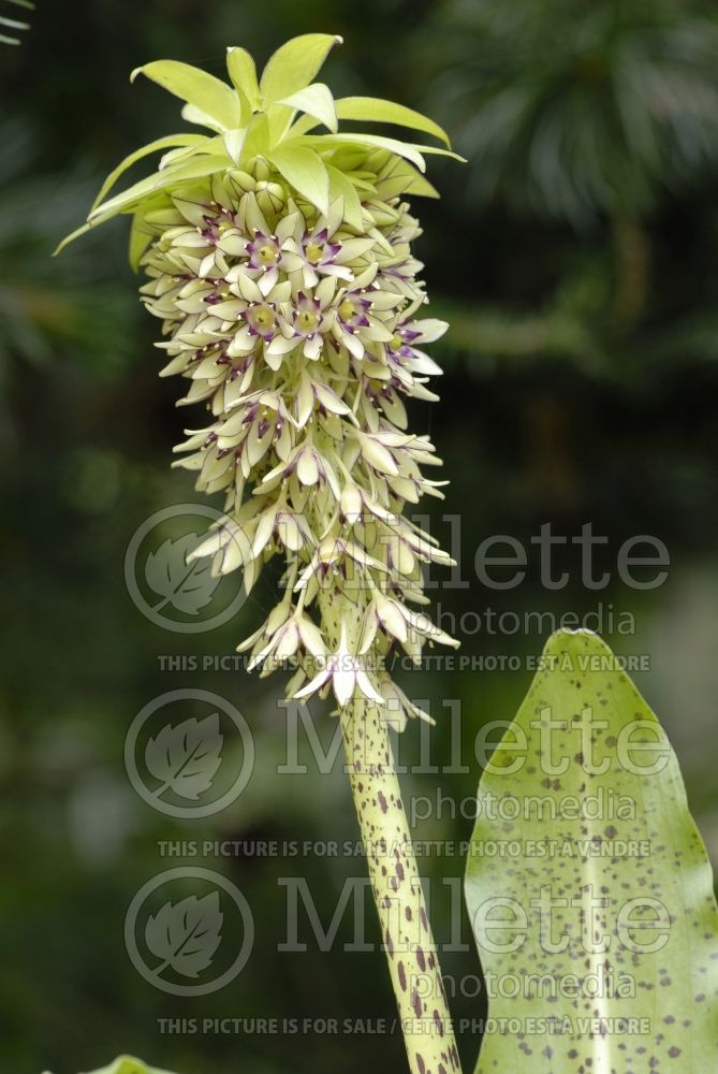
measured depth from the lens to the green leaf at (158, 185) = 456 mm.
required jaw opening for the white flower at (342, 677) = 22 mm.
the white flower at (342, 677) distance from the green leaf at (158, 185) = 143 mm.
